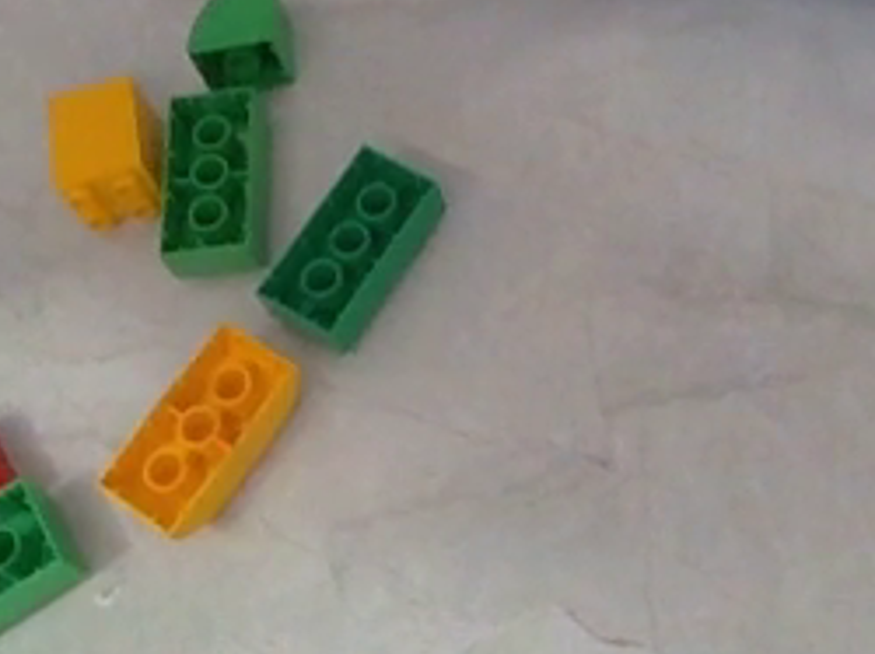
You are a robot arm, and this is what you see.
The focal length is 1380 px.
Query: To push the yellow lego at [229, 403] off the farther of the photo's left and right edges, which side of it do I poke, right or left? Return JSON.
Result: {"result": "left"}
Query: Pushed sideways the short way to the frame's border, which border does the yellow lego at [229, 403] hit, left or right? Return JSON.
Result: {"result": "left"}
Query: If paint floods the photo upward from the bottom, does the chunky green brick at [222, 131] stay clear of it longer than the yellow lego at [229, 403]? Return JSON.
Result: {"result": "yes"}
